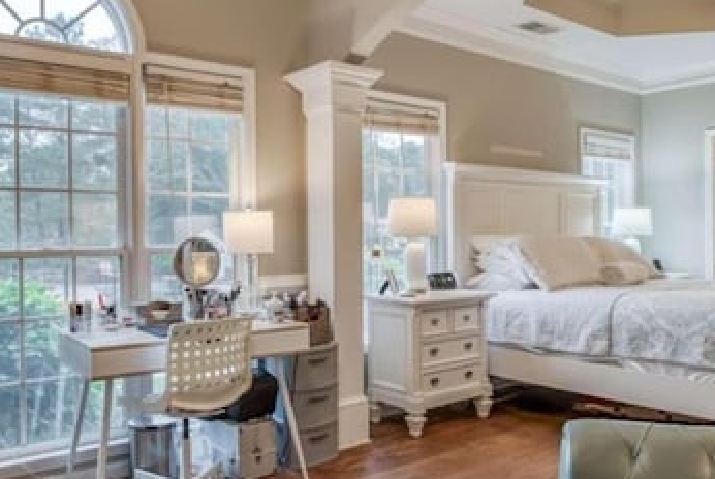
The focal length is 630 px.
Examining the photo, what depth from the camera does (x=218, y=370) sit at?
2.53 m

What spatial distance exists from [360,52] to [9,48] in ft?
5.70

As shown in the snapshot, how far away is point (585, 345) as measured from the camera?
12.5 feet

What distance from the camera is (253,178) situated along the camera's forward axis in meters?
3.45

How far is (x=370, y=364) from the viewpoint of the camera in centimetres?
391

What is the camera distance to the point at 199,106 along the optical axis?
323 cm

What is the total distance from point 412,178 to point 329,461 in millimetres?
2094

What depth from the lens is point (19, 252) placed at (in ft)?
8.84

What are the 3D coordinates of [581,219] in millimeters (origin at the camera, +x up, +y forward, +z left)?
(163, 5677, -1907)

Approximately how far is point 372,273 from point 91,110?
2.10 meters

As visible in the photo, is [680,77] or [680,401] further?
[680,77]

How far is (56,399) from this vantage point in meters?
2.83

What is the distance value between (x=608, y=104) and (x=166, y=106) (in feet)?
14.6

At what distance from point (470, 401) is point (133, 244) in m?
2.46

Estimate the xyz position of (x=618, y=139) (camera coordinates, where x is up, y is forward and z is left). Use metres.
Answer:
(0.93, 6.21, -2.41)

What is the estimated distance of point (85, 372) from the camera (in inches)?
93.3

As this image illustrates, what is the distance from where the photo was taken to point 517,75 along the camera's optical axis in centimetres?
520

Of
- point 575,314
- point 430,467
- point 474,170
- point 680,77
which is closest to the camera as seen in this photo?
point 430,467

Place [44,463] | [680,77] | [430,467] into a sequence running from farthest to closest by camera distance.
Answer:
[680,77], [430,467], [44,463]

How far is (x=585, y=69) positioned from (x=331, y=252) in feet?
11.4

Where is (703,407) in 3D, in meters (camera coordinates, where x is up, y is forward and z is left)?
(-0.88, 3.44, -1.77)

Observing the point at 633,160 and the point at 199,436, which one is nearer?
the point at 199,436
